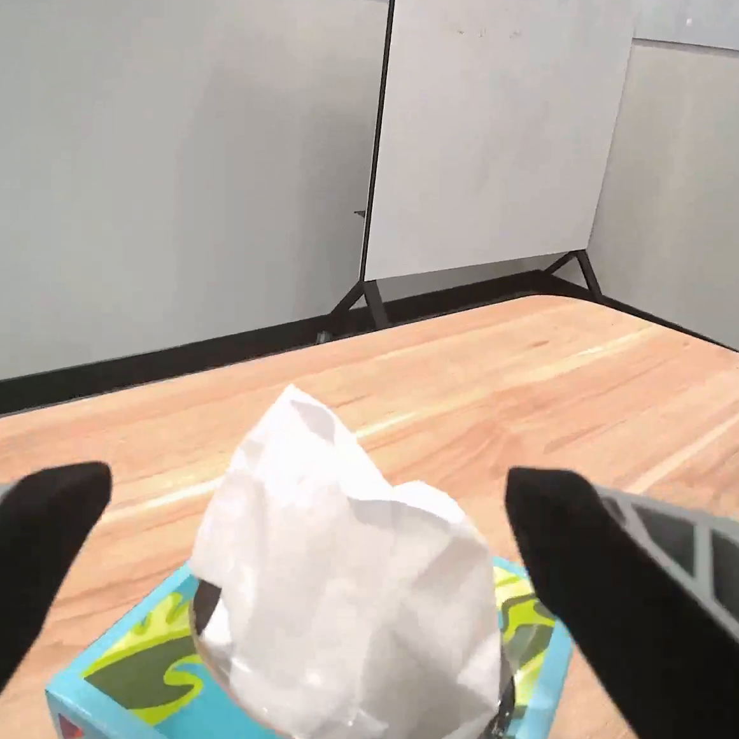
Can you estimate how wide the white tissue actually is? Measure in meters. 0.083 metres
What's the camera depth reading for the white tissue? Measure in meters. 0.133 metres
